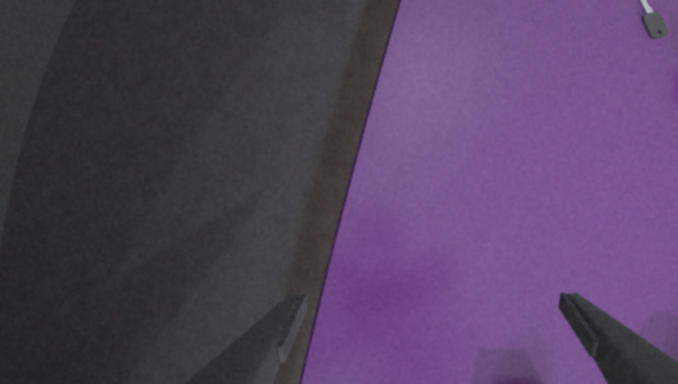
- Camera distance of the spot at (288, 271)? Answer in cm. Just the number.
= 26.5
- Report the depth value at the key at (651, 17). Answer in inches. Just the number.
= 9.4
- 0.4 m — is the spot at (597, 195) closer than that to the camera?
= yes
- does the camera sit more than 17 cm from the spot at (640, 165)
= yes
